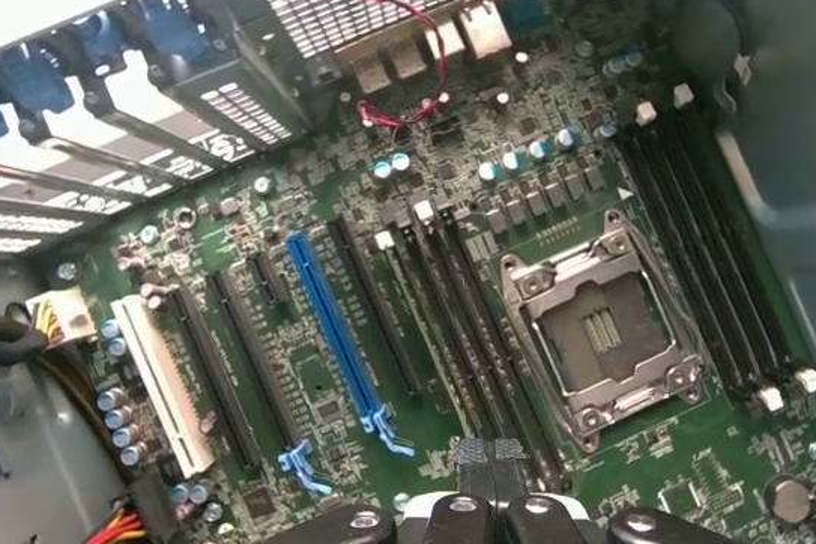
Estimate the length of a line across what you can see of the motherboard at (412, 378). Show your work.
True size: about 30.8 cm
Edges: (165, 481), (755, 237)
Apparent size = sqrt((755 - 165)^2 + (481 - 237)^2) = 638 px
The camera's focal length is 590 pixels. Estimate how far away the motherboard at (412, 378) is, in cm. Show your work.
Depth = focal length * true size / apparent size = 590 * 30.8 / 638 = 28.5 cm
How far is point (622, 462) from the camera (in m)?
0.29
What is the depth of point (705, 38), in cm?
26.7
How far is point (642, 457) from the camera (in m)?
0.29
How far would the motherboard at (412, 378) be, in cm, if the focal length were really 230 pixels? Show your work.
Depth = focal length * true size / apparent size = 230 * 30.8 / 638 = 11.1 cm
